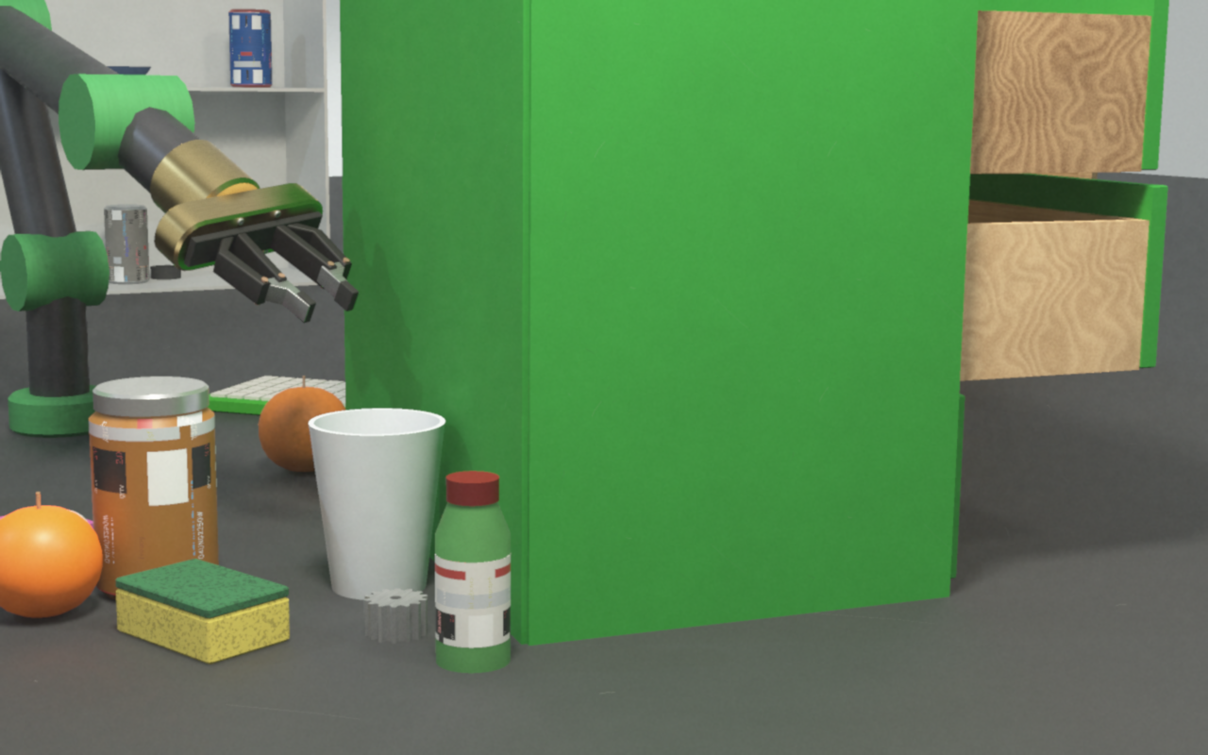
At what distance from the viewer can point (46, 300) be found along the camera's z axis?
154.5 cm

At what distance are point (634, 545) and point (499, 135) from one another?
256 millimetres

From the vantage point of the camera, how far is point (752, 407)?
3.365ft

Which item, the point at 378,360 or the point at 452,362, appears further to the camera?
the point at 378,360

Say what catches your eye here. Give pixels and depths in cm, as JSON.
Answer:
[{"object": "sponge", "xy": [203, 610], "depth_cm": 95.3}, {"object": "jar", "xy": [152, 475], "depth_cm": 104.8}]

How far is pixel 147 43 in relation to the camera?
2764mm

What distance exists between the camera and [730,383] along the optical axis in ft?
3.339

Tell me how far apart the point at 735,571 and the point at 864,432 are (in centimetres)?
11.9

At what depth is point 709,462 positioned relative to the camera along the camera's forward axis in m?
1.021

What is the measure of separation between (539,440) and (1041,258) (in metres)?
0.363

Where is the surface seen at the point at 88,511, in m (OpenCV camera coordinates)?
(-0.395, 0.102, 1.294)

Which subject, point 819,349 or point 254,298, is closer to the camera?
point 819,349

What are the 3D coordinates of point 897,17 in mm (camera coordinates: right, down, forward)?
(177, -217, 1018)

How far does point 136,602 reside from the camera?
99.5 centimetres

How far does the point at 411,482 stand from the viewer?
1.068 m

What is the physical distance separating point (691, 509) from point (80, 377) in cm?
77.8

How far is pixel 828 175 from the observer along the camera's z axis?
1.019 meters

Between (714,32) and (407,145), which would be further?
(407,145)
